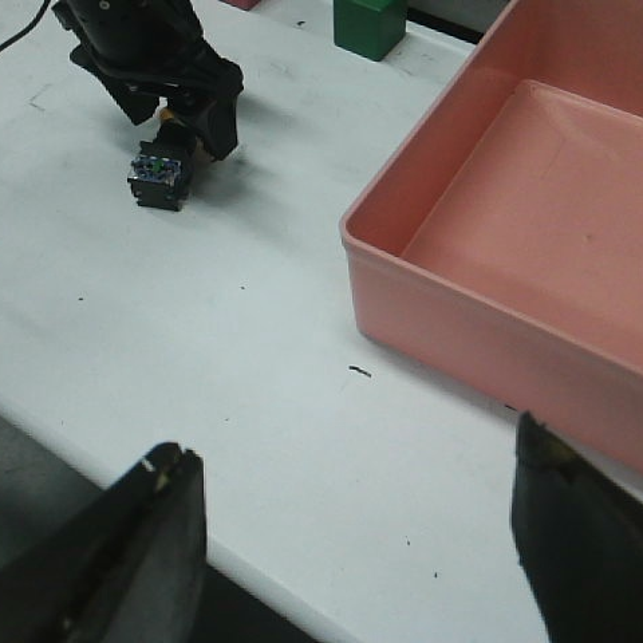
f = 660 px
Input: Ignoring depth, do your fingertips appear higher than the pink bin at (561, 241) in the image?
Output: no
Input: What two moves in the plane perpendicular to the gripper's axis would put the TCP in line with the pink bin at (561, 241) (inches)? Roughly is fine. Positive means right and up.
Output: [+6, -2]
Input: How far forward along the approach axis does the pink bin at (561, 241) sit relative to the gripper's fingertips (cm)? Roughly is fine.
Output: 36
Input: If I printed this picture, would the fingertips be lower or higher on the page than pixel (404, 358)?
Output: lower
